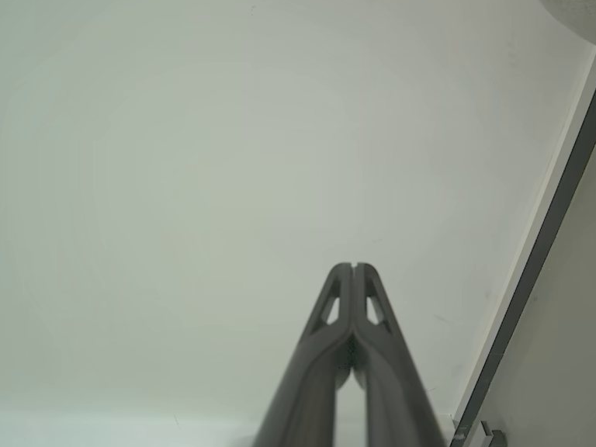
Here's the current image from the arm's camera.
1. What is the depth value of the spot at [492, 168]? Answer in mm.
657 mm
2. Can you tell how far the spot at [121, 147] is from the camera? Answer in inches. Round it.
27 in
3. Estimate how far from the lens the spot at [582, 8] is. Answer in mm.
275 mm
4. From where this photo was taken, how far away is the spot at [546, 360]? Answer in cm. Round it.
70 cm
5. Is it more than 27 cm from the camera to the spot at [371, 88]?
yes
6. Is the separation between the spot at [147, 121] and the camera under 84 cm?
yes
